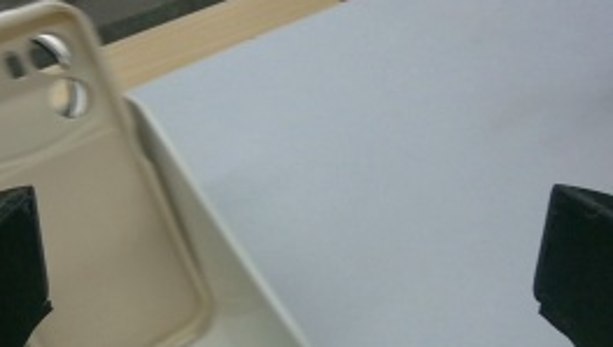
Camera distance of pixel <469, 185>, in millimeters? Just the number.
344
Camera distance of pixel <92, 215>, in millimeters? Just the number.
232
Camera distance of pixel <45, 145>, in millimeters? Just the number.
216
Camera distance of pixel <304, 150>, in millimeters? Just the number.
354
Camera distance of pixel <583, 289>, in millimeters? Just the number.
87
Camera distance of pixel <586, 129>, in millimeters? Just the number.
390
